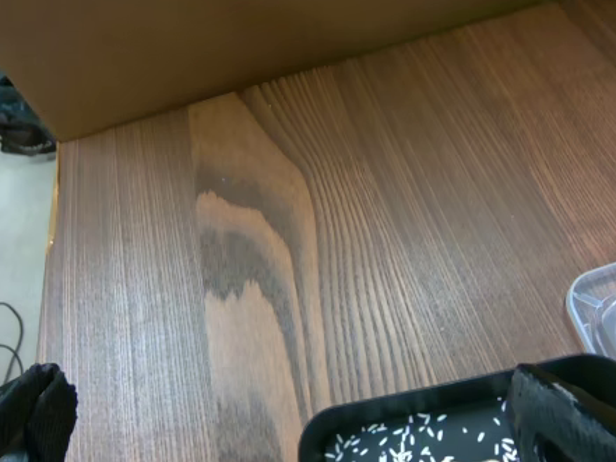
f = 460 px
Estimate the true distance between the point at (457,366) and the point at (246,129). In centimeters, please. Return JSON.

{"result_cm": 27.4}

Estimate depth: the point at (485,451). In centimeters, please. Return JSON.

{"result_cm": 26.9}

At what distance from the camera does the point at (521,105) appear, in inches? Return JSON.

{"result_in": 15.3}

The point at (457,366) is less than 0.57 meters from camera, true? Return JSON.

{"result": true}

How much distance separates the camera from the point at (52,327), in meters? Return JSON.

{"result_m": 0.362}

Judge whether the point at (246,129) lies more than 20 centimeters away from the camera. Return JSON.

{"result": true}

